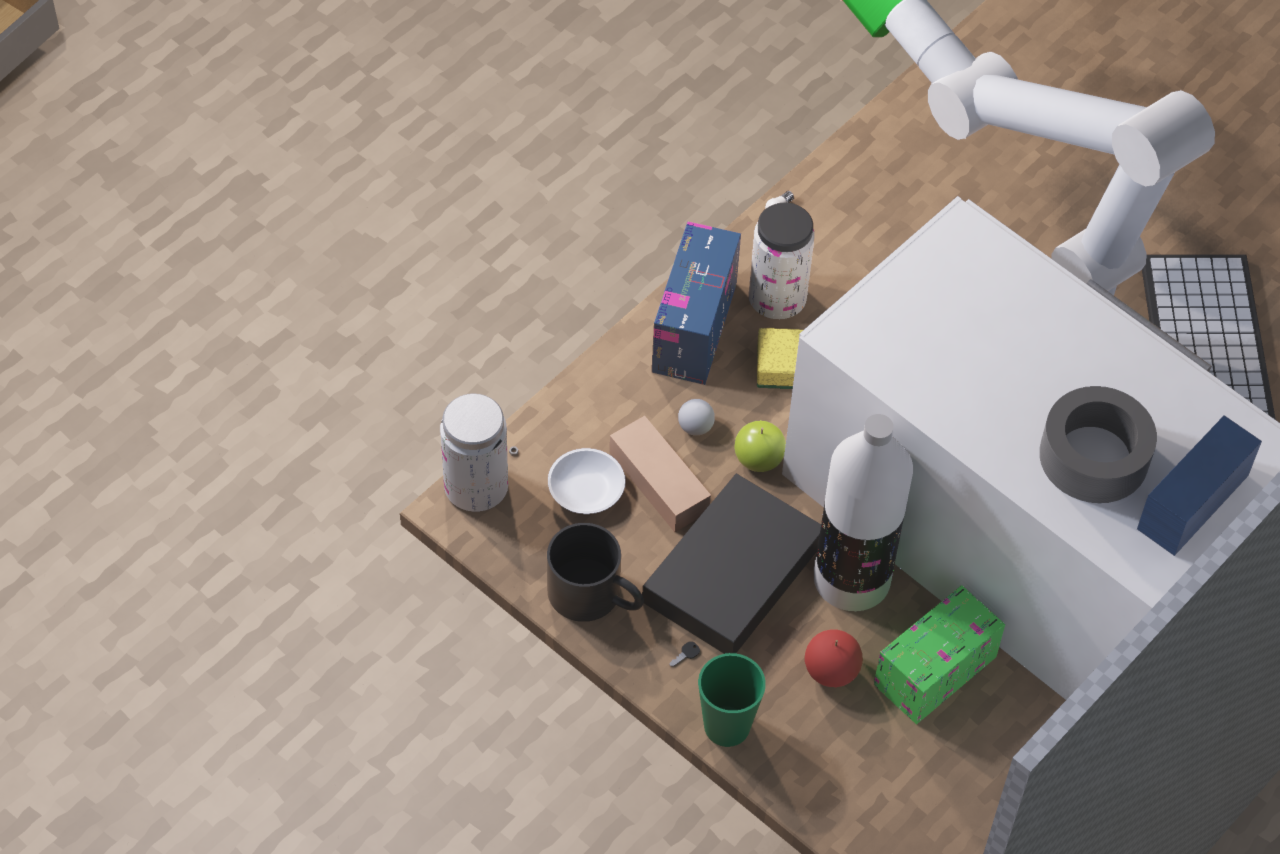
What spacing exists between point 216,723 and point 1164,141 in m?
1.707

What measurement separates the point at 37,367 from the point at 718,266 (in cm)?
143.6

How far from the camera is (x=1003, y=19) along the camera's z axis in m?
3.573

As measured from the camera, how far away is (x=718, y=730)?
9.635ft

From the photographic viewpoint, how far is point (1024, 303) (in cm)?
297.6

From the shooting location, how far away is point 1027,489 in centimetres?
284.3

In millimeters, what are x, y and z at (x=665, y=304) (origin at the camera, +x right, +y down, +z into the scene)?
(30, -143, 3177)

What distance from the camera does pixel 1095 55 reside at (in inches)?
139.47

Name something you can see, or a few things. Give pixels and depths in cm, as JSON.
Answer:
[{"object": "mug", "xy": [587, 573], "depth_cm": 308.6}]

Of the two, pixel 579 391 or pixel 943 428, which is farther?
pixel 579 391

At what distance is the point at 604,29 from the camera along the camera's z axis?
15.178ft

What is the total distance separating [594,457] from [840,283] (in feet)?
1.316

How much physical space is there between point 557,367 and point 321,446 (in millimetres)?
388

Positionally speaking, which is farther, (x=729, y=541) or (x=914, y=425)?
(x=729, y=541)

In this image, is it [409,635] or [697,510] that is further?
[409,635]

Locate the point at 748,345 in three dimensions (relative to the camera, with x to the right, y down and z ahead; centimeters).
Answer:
(13.0, -9.8, 327.2)

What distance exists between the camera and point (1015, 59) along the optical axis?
3.535 meters

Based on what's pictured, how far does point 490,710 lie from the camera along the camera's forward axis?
12.802 ft
